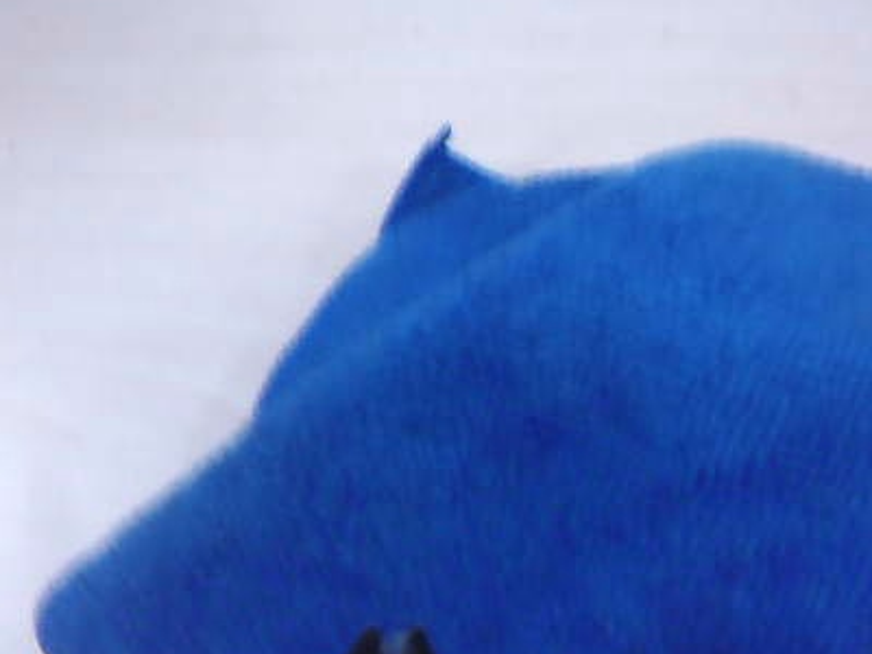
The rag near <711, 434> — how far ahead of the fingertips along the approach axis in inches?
Roughly 1.5 inches

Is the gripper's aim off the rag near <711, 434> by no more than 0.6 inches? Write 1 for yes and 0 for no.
0

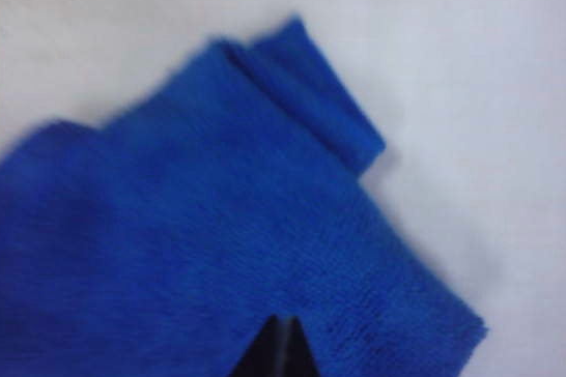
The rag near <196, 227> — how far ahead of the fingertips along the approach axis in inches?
Roughly 2.1 inches

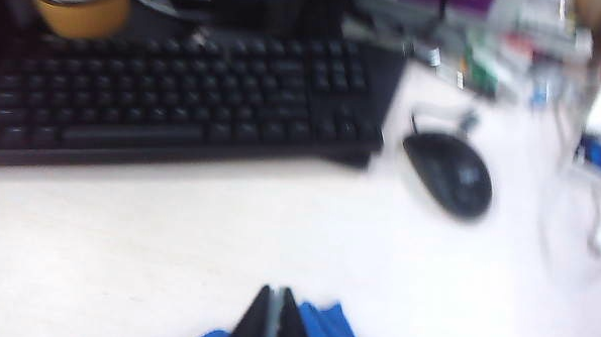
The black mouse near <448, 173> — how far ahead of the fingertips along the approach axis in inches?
Roughly 11.1 inches

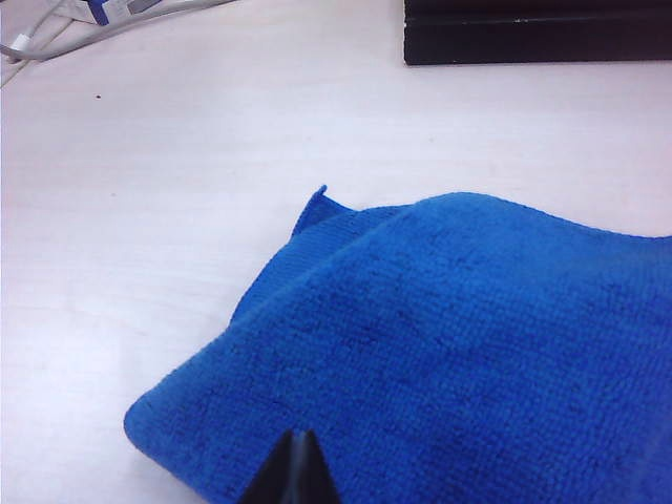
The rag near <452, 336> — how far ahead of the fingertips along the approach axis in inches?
Roughly 1.4 inches

